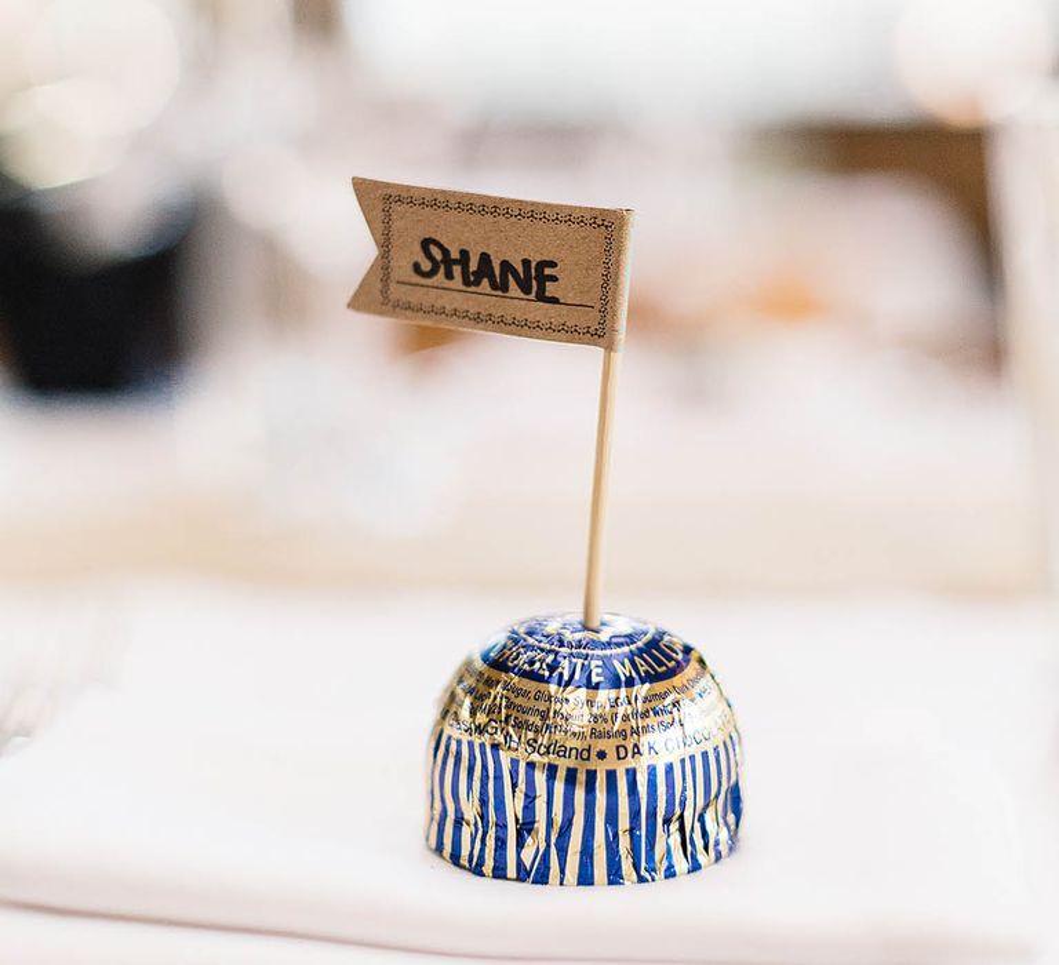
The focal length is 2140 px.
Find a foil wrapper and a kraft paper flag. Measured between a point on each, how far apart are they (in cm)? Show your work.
Foil wrapper: pixel (583, 757), depth ≈ 35.1 cm
Kraft paper flag: pixel (495, 263), depth ≈ 36.4 cm
Difference in the image plane ≈ 8.4 cm
Depth difference = 36.4 - 35.1 = 1.3 cm
Distance = √(difference in the image plane² + depth difference²) = √(8.4² + 1.3²) = 8.5 cm
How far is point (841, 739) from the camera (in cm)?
41.9
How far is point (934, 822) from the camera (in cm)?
37.3
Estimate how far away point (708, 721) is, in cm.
36.4
